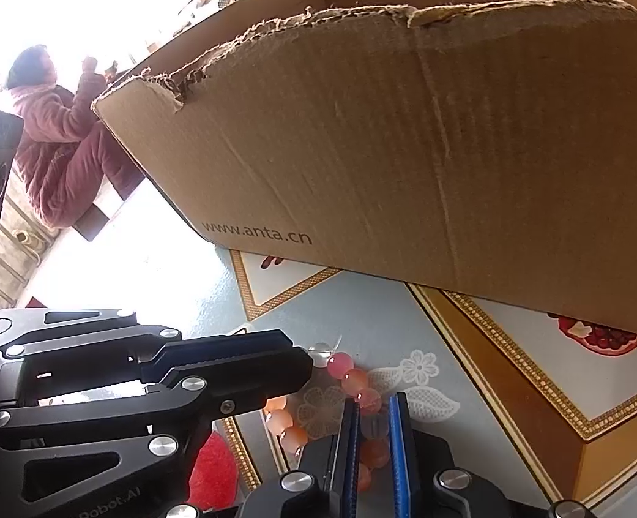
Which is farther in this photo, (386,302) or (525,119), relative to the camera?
(386,302)

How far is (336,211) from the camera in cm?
13.6

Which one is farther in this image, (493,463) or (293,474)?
(493,463)

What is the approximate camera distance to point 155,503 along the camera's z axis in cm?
7.0

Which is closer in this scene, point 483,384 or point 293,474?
point 293,474

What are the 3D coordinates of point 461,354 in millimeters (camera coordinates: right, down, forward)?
(51, 34, 126)

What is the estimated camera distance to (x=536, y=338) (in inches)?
4.62

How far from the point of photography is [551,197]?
0.268 feet

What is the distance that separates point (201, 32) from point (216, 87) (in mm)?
128

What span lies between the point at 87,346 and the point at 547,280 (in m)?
0.160

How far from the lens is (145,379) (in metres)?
0.118

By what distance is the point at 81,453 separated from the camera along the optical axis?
67 mm

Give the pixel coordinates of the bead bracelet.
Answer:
[342,368]

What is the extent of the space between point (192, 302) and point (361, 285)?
10.0cm

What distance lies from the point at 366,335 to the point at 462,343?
0.039 m

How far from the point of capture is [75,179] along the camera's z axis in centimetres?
118.1

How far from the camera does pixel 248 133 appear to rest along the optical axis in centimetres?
12.1

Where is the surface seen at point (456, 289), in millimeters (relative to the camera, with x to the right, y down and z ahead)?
(53, 11, 139)
